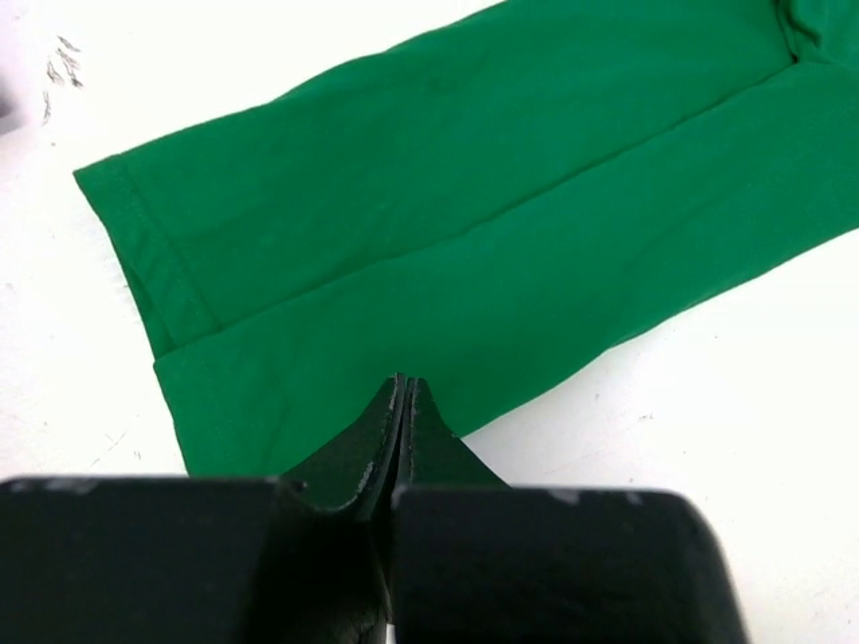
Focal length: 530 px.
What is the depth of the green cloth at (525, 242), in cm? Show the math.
Physical size ≈ 18.8 cm
Edge pixels: (442, 29), (575, 370)
Apparent size = √((575 - 442)² + (370 - 29)²) = 366 px
Depth = focal length × physical size / apparent size = 530 × 18.8 / 366 = 27.2 cm
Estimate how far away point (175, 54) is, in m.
0.253
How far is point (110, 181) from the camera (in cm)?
23.0
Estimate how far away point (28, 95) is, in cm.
24.2
